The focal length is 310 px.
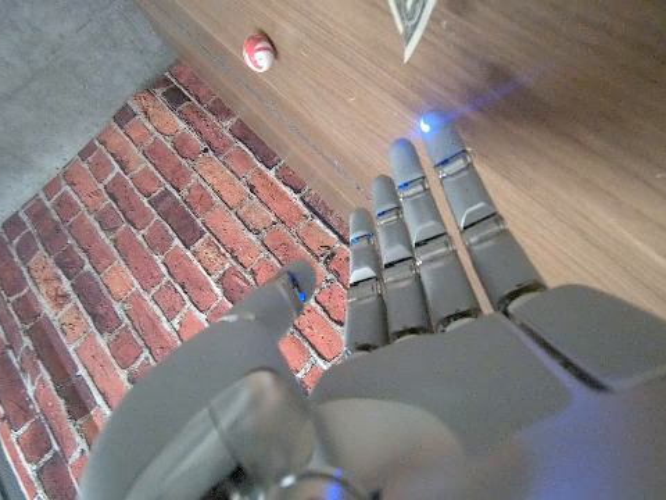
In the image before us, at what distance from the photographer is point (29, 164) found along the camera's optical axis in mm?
927

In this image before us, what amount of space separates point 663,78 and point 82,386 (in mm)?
1010

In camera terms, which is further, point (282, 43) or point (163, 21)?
point (163, 21)

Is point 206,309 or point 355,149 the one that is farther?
point 206,309

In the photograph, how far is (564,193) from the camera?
6.58 inches

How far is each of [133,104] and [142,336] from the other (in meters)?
0.66

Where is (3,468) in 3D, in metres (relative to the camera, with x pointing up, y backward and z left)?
(-0.850, -1.357, 1.385)

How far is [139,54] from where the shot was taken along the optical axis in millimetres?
950

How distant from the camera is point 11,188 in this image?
93.3 cm

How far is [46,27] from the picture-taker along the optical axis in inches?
30.99

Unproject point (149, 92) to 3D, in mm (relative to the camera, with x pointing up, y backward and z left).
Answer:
(440, -986, 557)

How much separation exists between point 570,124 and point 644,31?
43 millimetres

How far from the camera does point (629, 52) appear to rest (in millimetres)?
104

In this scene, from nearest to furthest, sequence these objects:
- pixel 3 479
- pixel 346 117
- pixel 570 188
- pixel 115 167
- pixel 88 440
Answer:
pixel 570 188 → pixel 346 117 → pixel 88 440 → pixel 115 167 → pixel 3 479

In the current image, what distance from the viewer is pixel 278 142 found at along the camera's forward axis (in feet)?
2.27

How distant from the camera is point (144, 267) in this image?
803 mm

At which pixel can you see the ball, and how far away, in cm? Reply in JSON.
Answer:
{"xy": [260, 52], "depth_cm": 33.0}

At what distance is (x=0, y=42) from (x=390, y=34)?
3.325 ft

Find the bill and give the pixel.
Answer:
[411,21]
